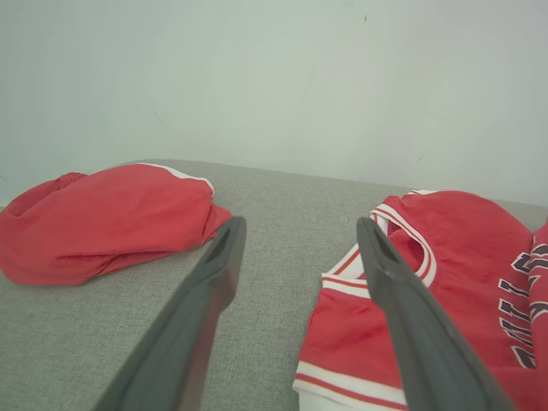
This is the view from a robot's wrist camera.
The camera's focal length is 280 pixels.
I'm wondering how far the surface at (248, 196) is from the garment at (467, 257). 25.2 cm
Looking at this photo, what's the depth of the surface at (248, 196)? 35.9 cm
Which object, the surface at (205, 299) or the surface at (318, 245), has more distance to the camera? The surface at (318, 245)
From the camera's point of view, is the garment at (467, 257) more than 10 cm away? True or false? True
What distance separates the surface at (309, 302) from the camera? 22.4 cm
